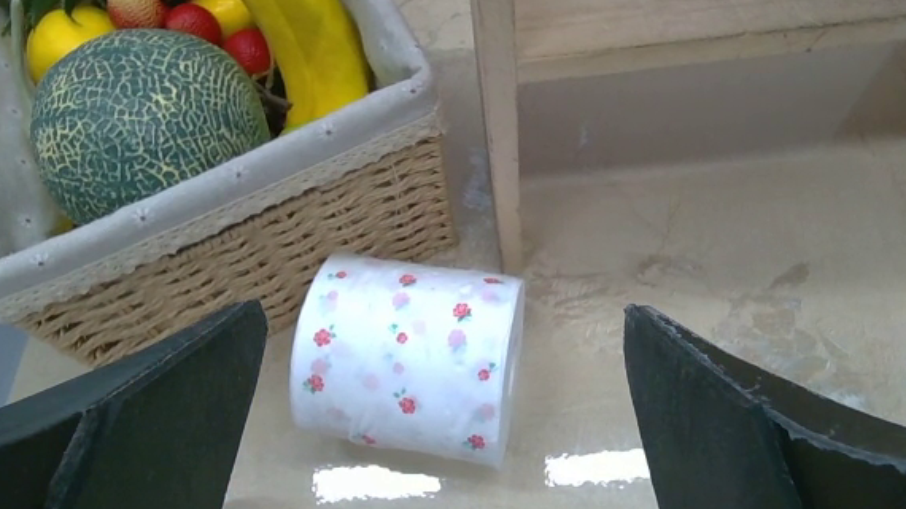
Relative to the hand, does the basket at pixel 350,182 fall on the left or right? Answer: left
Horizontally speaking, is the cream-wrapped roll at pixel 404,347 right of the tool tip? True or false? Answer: false
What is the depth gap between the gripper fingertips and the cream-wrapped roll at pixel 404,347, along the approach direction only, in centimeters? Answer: 8.5
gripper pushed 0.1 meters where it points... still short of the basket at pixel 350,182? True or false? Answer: true
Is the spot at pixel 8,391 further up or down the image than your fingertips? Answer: down
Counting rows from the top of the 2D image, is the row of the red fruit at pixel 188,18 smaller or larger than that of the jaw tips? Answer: smaller
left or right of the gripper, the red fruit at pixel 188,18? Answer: left
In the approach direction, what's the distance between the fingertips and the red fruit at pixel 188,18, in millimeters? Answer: 319
